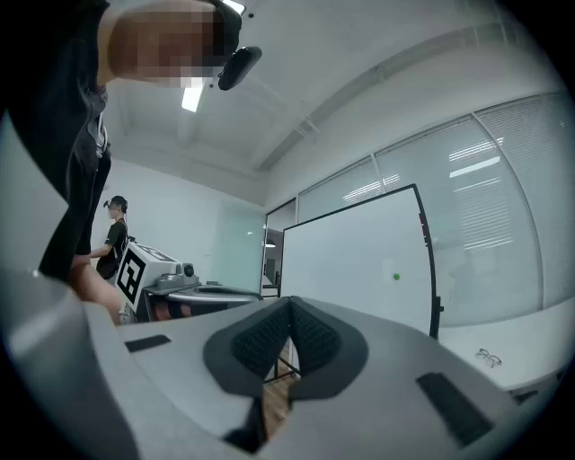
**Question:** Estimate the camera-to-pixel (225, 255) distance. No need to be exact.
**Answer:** 2.1 metres

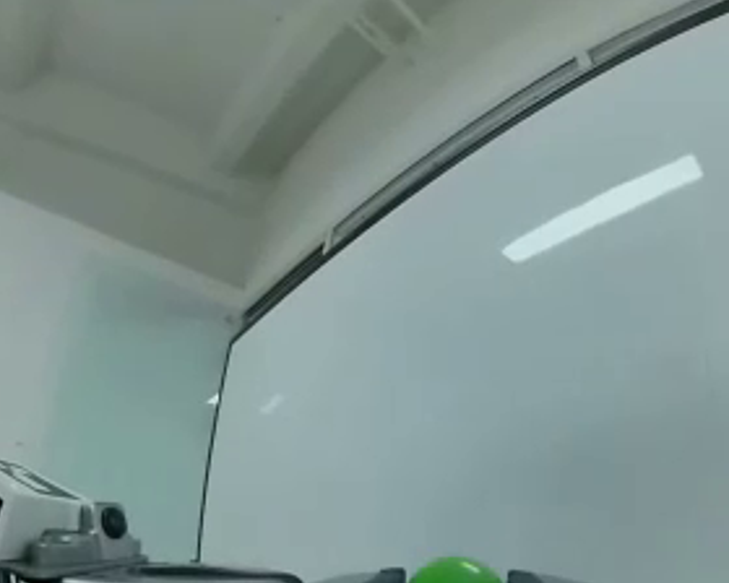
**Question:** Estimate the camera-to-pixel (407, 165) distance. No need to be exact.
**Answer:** 1.4 metres

